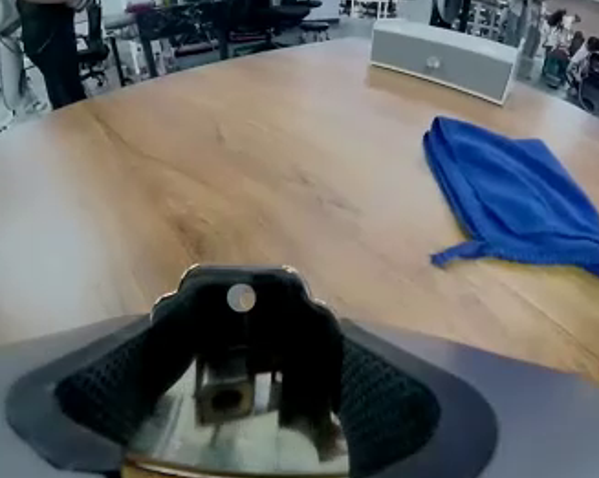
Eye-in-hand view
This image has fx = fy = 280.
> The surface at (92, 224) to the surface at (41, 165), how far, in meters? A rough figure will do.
0.15 m.
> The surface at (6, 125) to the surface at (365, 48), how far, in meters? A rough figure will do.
3.45 m.
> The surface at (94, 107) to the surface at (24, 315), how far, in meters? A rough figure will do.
0.35 m.
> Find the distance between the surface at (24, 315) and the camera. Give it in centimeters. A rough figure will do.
11 cm.
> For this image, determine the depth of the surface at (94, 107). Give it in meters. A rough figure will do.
0.31 m.
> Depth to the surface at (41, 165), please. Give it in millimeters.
209 mm.
